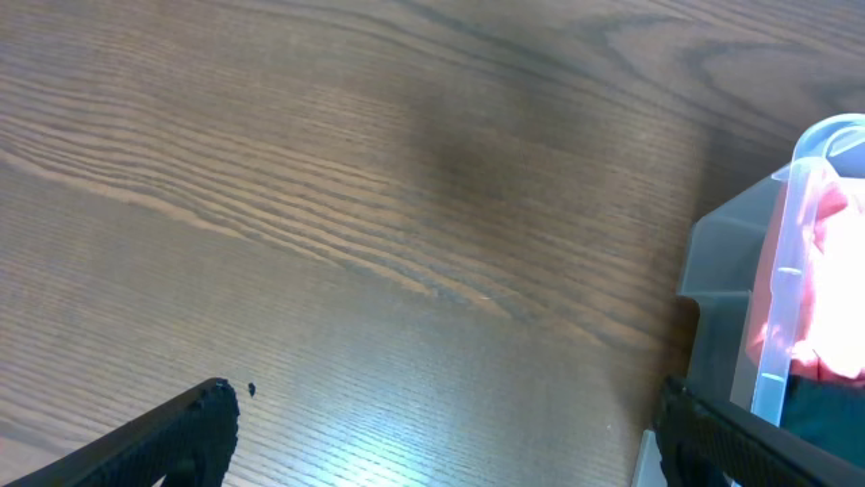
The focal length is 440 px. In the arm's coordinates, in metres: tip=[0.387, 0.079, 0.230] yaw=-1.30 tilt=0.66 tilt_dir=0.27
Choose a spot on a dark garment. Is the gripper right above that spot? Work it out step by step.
Dark garment: at (825, 406)
Where the gripper would land: (433, 352)
Offset right in the image ≈ 0.175 m
Offset up in the image ≈ -0.016 m
Image right, in the arm's axes = (cos(yaw), sin(yaw)) = (cos(-1.30), sin(-1.30)) = (0.267, -0.964)
Image up, in the arm's axes = (-sin(yaw), cos(yaw)) = (0.964, 0.267)
Move = offset right · image right + offset up · image up = 0.175 · (0.267, -0.964) + (-0.016) · (0.964, 0.267) = (0.031, -0.173) m
Target = tip + move = (0.387, 0.079) + (0.031, -0.173) = (0.418, -0.094) m
Length of the move = √(0.031² + (-0.173)²) = 0.176 m
Lined up (within 0.02 m)? 0.176 ≥ 0.02, so no
